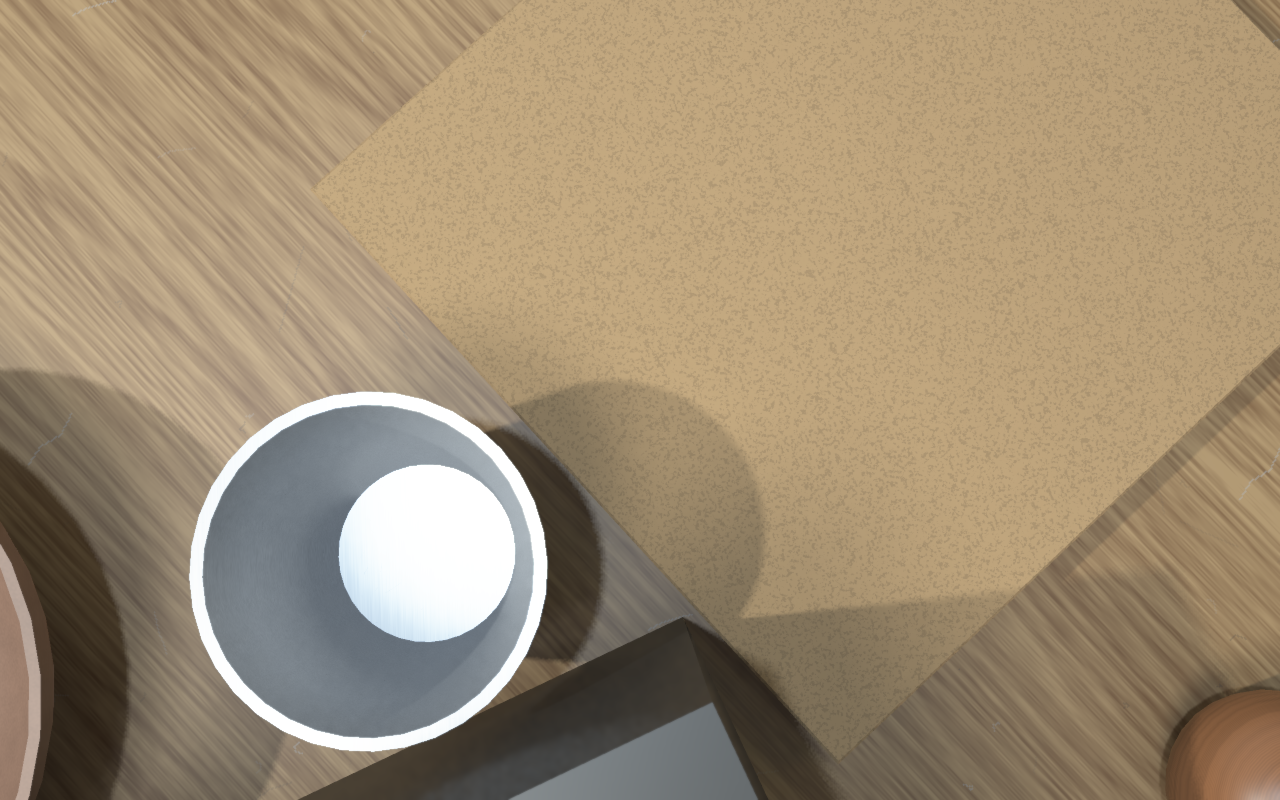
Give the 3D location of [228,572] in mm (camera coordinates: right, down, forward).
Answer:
(-101, 42, 340)

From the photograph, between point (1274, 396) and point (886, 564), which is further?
point (1274, 396)

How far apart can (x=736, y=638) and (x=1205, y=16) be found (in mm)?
229

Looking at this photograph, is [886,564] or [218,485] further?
[886,564]

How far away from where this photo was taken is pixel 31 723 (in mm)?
352

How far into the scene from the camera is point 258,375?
42.4 cm

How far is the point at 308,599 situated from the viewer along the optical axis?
38.6 cm

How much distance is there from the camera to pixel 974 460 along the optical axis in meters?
0.399

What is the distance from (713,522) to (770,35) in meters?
0.144

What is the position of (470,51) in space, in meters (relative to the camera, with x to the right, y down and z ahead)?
(-0.050, -0.103, 0.407)

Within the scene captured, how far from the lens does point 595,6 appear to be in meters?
0.408

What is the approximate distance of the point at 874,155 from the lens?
0.405m

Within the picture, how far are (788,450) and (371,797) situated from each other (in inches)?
5.88

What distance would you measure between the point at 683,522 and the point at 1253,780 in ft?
0.547

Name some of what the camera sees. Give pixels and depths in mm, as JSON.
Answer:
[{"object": "cup", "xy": [368, 571], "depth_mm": 416}]

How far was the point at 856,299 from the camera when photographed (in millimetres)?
402

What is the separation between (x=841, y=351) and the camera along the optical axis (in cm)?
40.1

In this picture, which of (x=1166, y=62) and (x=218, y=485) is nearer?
(x=218, y=485)
